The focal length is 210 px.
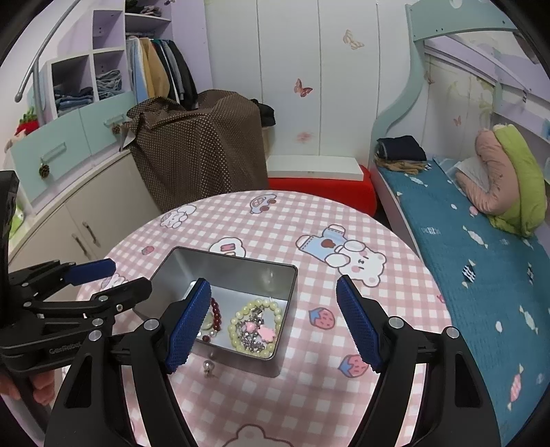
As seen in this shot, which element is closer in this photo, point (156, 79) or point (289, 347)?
point (289, 347)

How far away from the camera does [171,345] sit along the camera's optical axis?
0.065 meters

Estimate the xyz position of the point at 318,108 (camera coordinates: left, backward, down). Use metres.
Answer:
(-0.319, -1.258, -0.821)

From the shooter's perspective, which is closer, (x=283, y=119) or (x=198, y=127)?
(x=198, y=127)

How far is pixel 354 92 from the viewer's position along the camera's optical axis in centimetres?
112.9

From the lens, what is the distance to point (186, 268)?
249 millimetres

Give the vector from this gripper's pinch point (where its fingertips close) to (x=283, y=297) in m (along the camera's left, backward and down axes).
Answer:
(-0.013, -0.106, 0.043)

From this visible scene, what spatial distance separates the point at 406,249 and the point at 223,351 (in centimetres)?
29.4

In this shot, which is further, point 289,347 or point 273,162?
point 273,162

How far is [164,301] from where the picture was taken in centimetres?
21.3

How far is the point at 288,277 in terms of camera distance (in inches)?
8.12

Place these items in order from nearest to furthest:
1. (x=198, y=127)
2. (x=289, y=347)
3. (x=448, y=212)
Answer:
1. (x=289, y=347)
2. (x=198, y=127)
3. (x=448, y=212)

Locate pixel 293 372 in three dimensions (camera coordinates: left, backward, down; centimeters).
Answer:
(-2.2, -17.3, 14.1)

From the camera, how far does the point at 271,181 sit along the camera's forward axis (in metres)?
1.303

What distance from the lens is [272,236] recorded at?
336 mm

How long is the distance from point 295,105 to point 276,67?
0.989 ft

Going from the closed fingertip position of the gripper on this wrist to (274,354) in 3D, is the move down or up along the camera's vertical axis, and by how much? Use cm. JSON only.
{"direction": "down", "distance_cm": 5.2}

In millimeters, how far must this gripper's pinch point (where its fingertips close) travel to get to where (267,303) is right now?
114

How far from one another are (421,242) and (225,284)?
2.543ft

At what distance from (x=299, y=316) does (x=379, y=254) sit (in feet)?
0.502

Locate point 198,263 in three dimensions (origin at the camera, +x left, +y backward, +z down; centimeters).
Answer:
(8.6, -23.7, 4.0)

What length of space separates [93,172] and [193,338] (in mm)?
923

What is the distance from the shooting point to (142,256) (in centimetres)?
31.9

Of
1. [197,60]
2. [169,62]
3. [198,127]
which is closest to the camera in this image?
[198,127]

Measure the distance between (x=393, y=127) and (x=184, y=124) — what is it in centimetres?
132.9

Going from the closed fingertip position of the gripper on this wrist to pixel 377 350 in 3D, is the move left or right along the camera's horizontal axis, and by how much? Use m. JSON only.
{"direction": "right", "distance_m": 0.038}

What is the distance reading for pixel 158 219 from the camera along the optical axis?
1.326 feet
